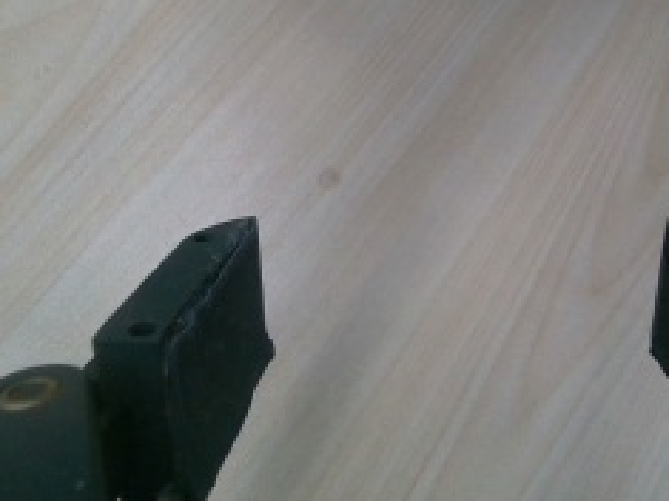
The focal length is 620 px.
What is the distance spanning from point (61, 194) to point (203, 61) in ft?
0.179

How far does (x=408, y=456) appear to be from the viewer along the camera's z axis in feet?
0.521

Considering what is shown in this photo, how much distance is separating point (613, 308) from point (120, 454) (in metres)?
0.143

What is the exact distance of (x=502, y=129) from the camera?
0.185 m

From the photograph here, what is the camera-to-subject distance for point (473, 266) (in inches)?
6.81

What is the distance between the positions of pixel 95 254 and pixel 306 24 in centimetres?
9.1

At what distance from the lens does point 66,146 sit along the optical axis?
17.4 centimetres

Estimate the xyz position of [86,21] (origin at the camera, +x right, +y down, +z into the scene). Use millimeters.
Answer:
(-72, -67, 185)

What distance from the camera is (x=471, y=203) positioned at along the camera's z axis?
0.583ft

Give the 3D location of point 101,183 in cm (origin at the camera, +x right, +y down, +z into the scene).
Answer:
(-6.2, -1.8, 17.2)

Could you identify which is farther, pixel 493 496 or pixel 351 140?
pixel 351 140

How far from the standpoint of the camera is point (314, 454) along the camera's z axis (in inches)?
6.21

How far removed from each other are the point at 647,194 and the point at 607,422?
7.1 centimetres

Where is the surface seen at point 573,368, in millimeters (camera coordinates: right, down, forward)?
(67, 33, 167)

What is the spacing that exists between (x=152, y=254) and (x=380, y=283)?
0.061 meters

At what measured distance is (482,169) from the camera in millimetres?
181

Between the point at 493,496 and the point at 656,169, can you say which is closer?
the point at 493,496

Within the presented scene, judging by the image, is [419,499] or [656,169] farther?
[656,169]

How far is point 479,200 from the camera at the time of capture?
17.8 cm

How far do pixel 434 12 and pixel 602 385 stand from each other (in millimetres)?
125

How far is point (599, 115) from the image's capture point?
7.45 inches
